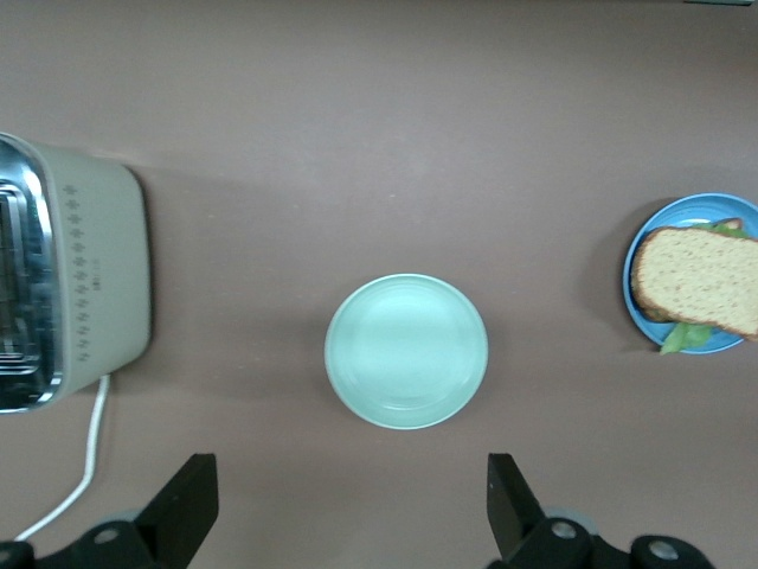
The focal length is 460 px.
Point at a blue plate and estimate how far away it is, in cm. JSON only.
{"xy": [406, 337], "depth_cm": 58.5}
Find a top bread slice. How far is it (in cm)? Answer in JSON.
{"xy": [693, 275], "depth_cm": 53.0}
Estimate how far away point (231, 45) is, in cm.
54.1
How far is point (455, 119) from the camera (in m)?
0.55
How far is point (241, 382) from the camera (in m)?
0.60
